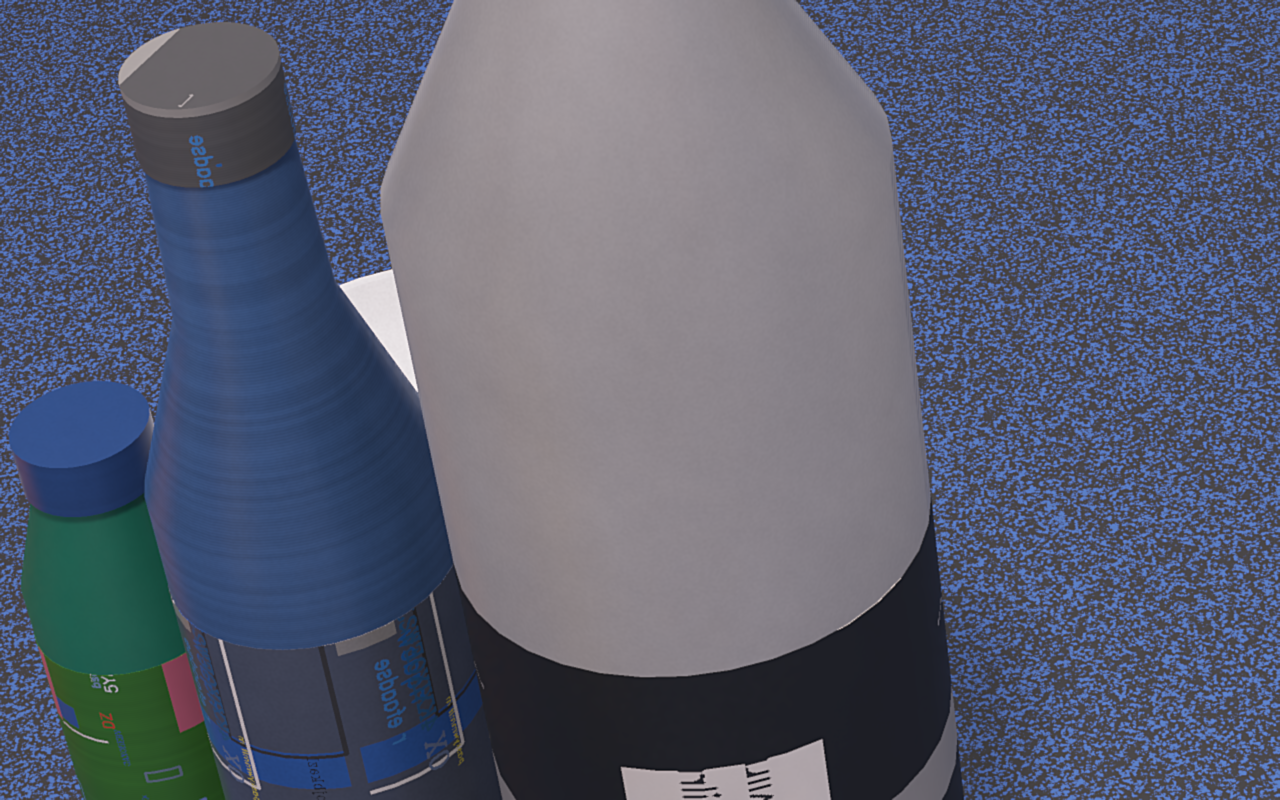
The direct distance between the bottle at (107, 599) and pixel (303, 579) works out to 80 mm.
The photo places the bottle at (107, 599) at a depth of 781 mm.
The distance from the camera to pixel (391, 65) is 1125 mm.
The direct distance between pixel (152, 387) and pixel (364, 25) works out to 186 mm.
